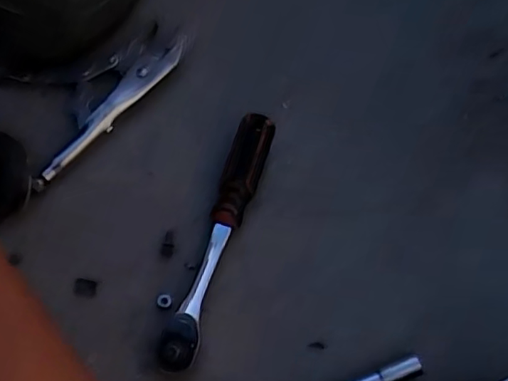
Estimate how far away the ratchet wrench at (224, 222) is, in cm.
51.9
